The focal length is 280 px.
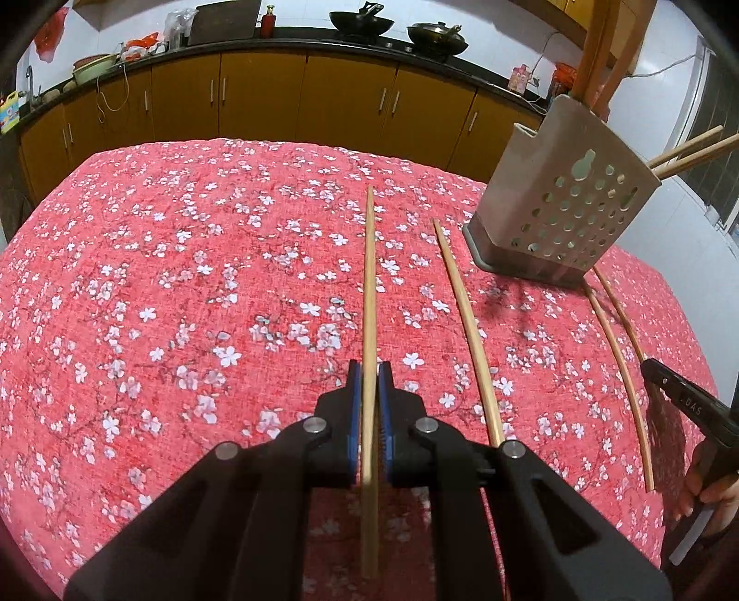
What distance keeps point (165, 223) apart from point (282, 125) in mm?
1154

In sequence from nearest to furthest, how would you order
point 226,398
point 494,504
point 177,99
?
point 494,504, point 226,398, point 177,99

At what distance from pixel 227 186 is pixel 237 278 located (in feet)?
0.355

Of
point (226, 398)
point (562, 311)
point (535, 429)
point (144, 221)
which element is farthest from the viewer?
point (562, 311)

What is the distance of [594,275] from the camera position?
25.9 cm

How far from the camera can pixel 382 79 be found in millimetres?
911

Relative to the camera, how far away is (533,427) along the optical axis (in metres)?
0.126

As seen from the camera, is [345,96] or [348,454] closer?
[348,454]

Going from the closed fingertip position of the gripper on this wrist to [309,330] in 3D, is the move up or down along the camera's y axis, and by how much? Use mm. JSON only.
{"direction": "up", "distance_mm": 21}

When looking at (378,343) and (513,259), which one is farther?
(513,259)

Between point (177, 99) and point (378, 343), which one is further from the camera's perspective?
point (177, 99)

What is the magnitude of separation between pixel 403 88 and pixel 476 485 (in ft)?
4.277

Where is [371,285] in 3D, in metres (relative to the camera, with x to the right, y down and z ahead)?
(0.002, -0.009, 0.159)

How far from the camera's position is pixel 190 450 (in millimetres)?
87

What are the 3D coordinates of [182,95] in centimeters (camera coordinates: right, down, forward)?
(-81.9, -91.0, 79.1)

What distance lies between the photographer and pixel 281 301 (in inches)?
5.67

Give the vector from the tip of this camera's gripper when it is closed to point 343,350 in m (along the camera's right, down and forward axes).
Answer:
(-0.012, -0.011, 0.004)

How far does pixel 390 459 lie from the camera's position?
0.068 m

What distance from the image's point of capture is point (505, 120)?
104.5cm

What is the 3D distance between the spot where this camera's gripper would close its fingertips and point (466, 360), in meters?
0.056

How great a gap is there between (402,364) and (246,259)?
10.7cm

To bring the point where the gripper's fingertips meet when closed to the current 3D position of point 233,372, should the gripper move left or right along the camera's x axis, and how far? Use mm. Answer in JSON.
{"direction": "left", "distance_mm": 60}

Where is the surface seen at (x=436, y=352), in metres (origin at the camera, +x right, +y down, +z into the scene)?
(0.036, 0.026, 0.146)

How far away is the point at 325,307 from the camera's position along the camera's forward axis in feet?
0.487

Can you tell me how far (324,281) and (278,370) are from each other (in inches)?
2.33

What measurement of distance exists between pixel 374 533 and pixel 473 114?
143.3 cm

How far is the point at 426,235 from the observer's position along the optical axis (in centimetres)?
21.1
